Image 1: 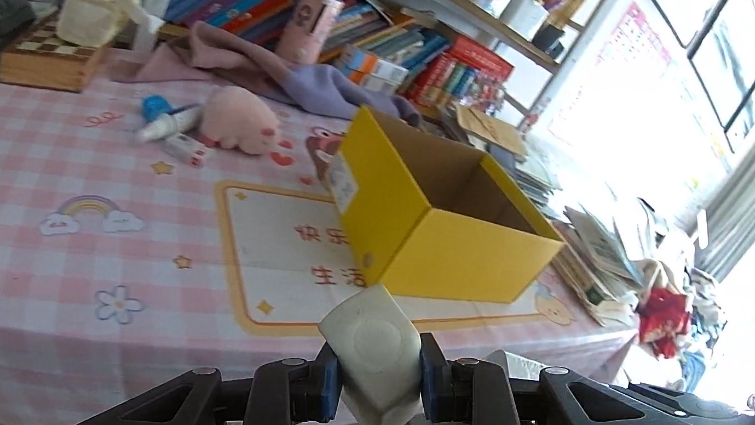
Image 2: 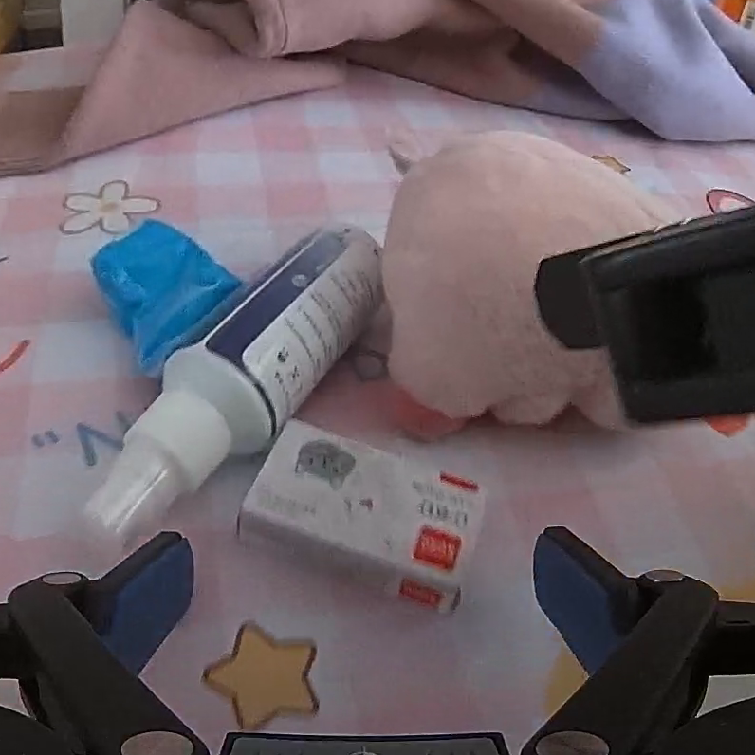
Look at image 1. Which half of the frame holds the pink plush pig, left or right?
left
